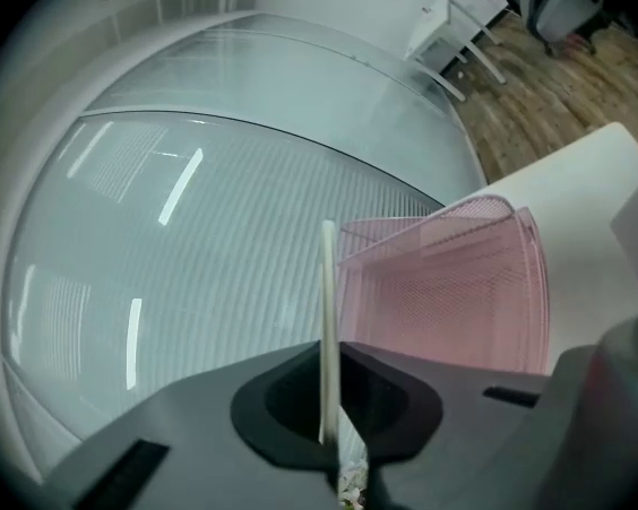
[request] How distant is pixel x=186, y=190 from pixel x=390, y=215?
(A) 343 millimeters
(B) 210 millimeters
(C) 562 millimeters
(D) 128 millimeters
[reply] C
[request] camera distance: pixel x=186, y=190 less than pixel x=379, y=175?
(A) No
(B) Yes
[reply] B
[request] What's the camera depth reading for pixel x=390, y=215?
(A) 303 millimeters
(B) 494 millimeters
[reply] B
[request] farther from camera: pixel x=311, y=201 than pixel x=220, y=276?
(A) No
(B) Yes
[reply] B
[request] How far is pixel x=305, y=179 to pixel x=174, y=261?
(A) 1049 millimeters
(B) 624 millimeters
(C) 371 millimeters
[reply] C
